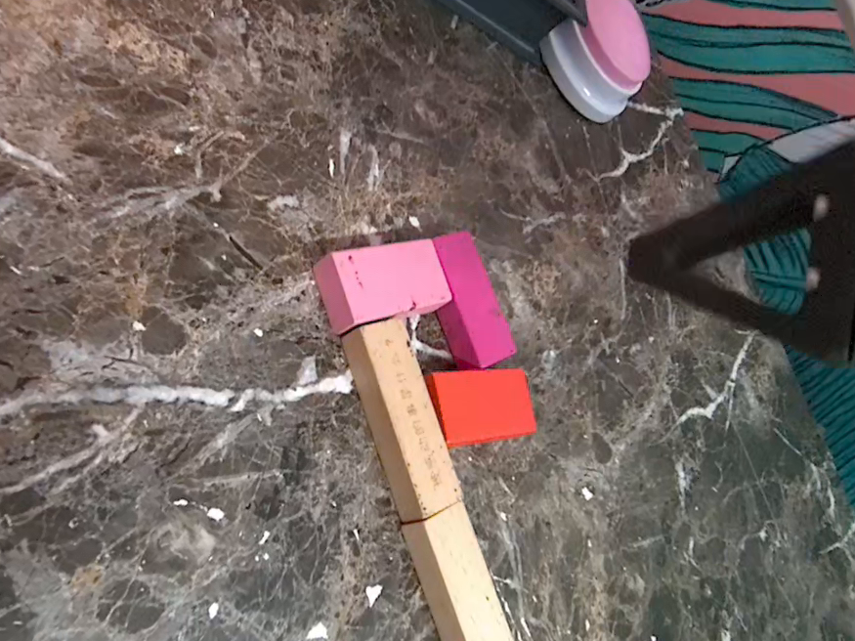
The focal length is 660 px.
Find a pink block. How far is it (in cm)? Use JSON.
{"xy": [473, 320], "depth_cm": 30.1}
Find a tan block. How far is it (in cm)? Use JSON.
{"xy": [447, 555], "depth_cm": 25.8}
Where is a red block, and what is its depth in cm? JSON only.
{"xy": [486, 408], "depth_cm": 29.0}
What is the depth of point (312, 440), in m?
0.253
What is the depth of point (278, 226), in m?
0.269
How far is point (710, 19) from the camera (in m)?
0.579
